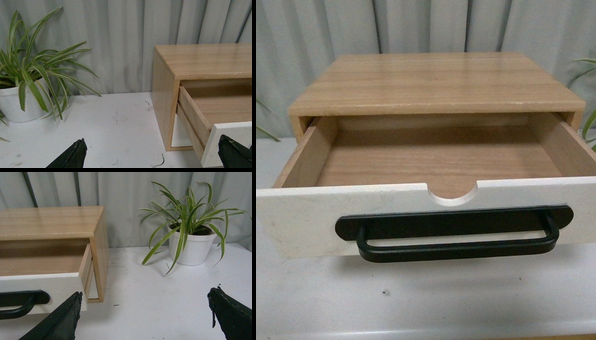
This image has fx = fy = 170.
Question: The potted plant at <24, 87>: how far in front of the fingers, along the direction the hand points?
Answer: Roughly 12.5 inches.

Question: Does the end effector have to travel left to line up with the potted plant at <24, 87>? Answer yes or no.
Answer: yes

